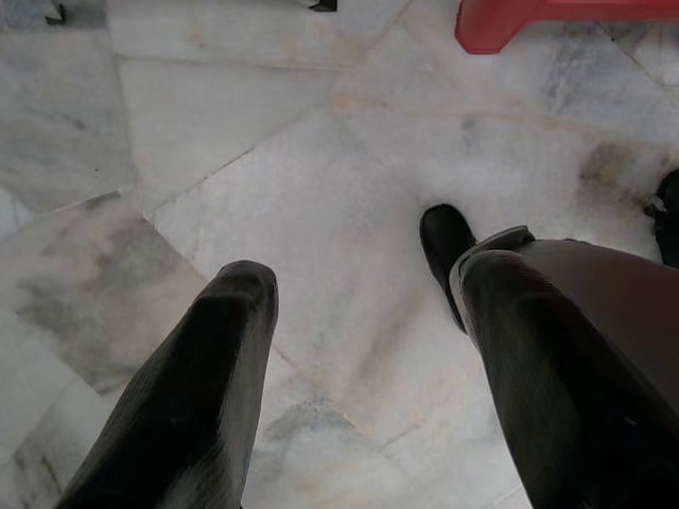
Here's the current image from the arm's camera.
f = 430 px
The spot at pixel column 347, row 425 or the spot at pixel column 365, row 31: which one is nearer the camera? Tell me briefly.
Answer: It's the spot at pixel column 365, row 31.
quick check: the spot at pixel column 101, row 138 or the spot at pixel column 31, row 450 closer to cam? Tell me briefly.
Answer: The spot at pixel column 101, row 138.
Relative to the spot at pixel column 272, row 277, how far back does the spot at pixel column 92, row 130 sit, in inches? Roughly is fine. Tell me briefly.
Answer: Around 22in, I think.
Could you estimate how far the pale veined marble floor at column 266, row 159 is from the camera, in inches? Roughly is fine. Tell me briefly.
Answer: That's 25in.
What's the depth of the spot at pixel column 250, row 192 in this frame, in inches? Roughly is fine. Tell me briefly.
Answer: Looks like 25in.
